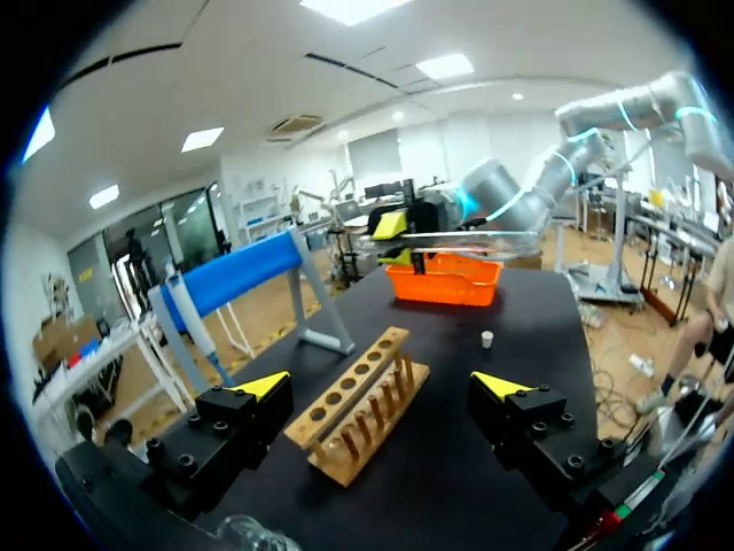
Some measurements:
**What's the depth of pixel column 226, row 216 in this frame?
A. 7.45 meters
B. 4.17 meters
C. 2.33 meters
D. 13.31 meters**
B.

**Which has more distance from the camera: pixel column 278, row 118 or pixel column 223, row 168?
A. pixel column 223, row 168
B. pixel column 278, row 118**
A.

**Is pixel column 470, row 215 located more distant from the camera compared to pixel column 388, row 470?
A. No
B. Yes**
B.

